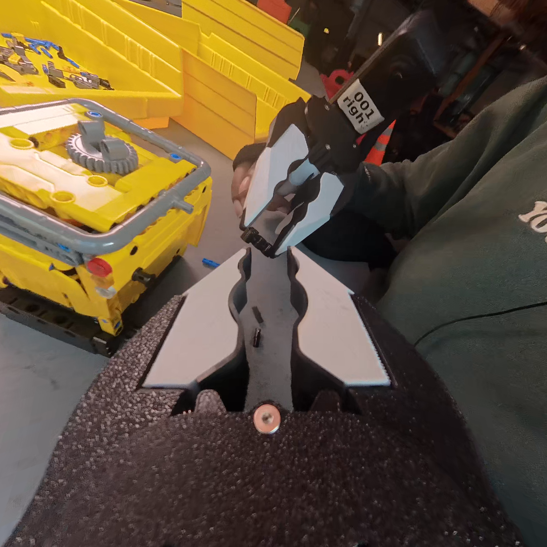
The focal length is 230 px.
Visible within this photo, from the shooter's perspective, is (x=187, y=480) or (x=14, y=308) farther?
(x=14, y=308)

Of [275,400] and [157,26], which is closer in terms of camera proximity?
[275,400]

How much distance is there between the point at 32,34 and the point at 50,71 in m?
0.135

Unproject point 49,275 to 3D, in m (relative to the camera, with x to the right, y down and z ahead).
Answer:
(-0.102, 0.001, 0.105)

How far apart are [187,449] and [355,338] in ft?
0.184

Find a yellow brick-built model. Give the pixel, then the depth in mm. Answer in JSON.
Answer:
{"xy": [89, 183], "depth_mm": 97}

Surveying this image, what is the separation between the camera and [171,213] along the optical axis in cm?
11.7

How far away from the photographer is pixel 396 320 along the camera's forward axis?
8.87 inches

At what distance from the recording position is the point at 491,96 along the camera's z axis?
4208 millimetres

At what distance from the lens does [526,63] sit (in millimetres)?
4040

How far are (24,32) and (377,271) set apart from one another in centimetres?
65.6

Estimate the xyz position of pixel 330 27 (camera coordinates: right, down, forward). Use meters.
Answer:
(0.953, -4.102, 3.827)

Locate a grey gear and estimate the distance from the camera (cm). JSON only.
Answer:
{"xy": [100, 153], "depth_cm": 11.0}

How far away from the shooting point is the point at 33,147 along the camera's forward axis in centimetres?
9.8

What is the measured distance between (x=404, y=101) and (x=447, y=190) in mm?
200

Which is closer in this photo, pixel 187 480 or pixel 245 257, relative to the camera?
pixel 187 480

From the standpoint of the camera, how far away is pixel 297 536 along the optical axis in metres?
0.037

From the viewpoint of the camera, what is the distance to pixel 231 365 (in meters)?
0.068

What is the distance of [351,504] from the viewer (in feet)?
0.133
